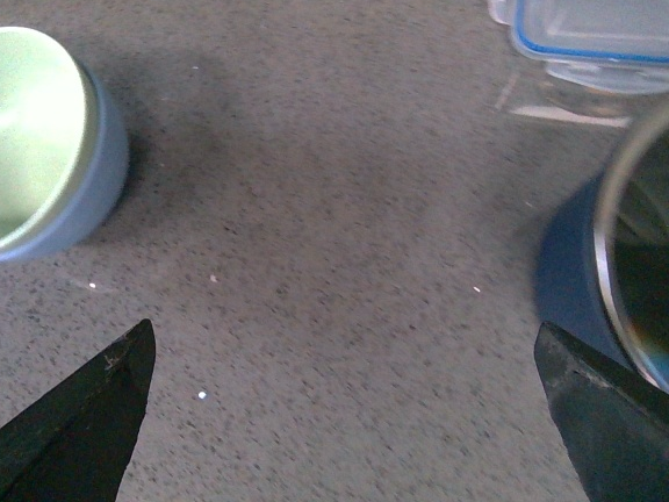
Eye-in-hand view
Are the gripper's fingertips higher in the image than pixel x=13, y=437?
yes
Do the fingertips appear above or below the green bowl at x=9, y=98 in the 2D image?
below
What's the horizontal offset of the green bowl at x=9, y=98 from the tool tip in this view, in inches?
7.8 inches left
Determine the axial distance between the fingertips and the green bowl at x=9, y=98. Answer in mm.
roughly 228 millimeters
